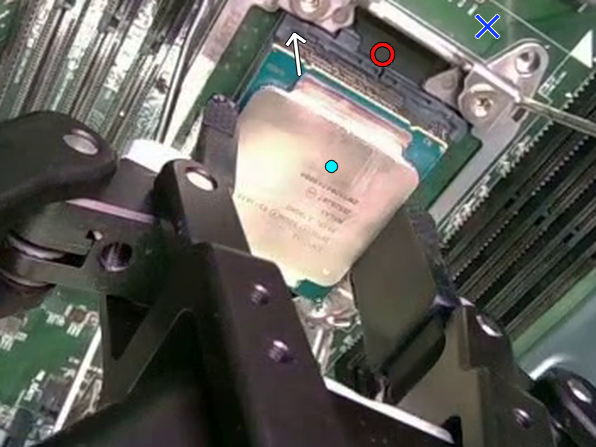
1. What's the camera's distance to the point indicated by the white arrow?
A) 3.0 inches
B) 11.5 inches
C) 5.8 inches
C) 5.8 inches
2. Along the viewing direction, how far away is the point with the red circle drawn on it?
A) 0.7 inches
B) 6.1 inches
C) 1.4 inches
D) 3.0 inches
B) 6.1 inches
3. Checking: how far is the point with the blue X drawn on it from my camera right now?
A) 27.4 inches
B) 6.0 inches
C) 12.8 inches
B) 6.0 inches
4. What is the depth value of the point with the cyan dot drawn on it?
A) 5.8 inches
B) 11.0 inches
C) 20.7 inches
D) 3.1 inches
A) 5.8 inches
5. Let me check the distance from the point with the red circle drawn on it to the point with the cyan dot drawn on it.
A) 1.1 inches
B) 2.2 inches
A) 1.1 inches
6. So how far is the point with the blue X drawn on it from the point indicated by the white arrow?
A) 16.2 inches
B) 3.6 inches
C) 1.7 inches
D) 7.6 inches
C) 1.7 inches
